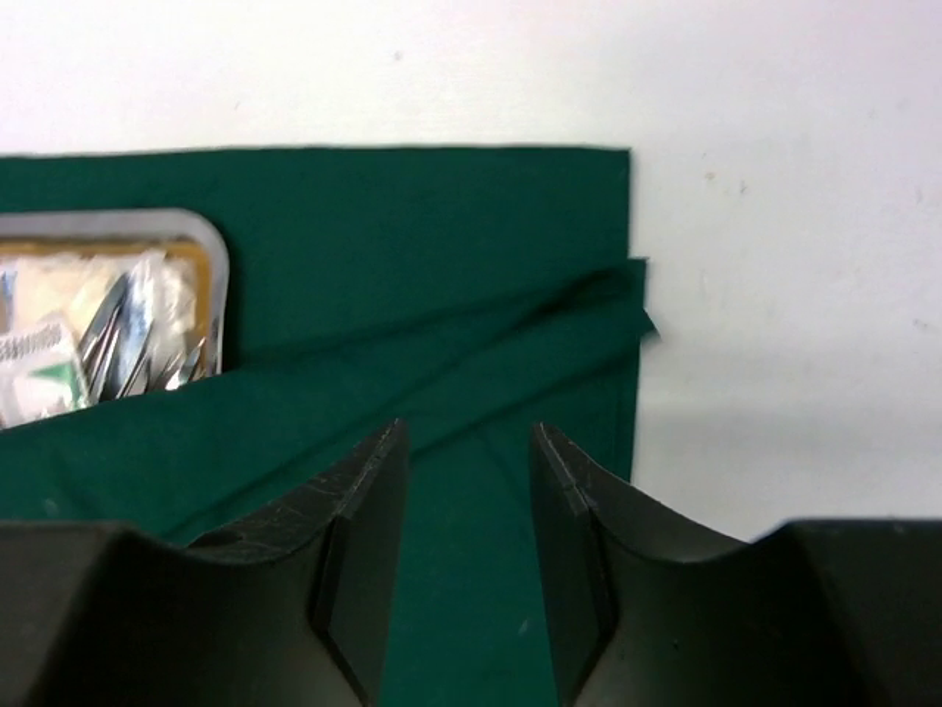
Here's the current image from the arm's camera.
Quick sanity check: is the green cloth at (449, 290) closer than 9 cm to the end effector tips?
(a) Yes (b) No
b
